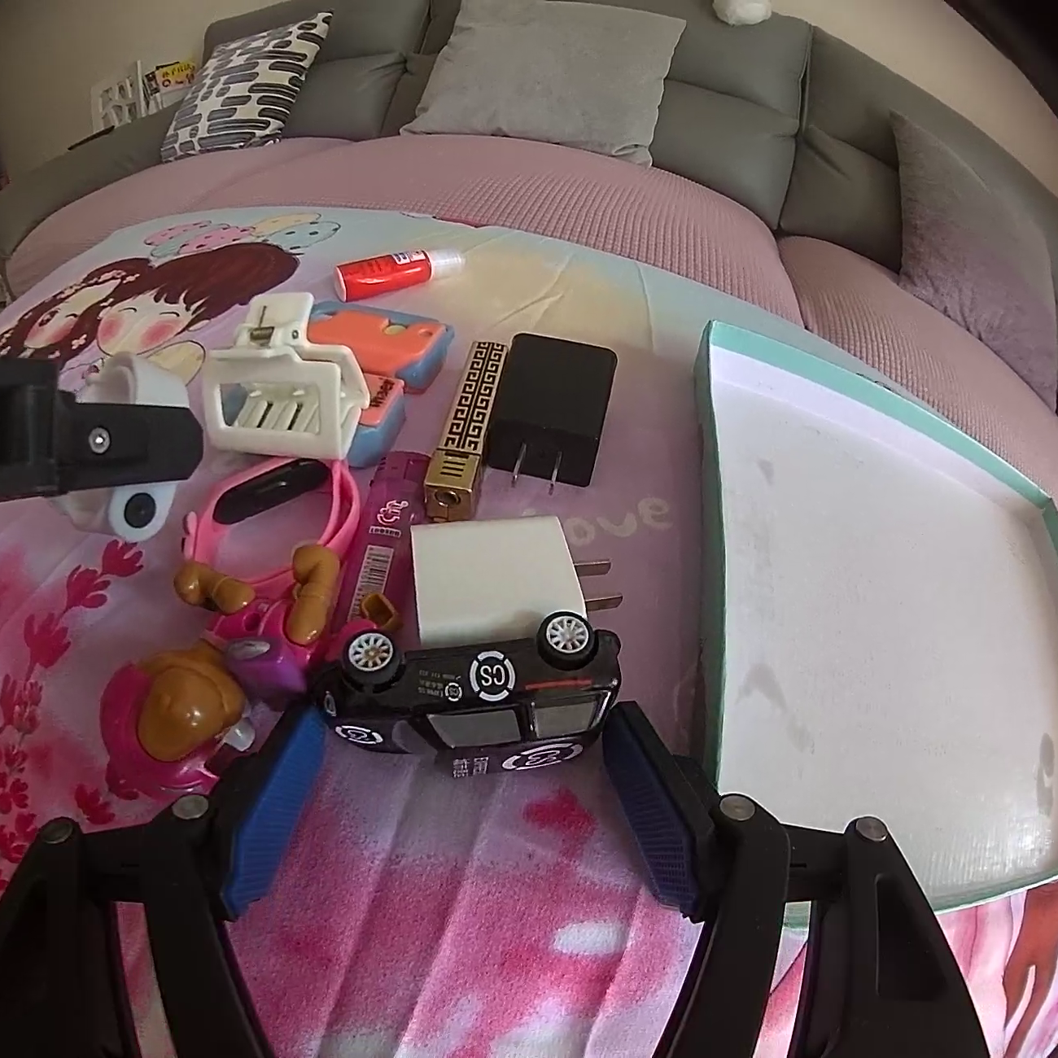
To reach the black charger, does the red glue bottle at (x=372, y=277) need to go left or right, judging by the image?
right
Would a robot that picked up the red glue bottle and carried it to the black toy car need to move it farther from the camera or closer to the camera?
closer
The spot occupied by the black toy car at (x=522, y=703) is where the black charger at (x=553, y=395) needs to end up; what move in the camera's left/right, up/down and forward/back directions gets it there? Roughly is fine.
2 centimetres left / 9 centimetres down / 6 centimetres back
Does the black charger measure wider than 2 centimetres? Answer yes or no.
yes
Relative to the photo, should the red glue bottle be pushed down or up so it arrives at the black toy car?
down
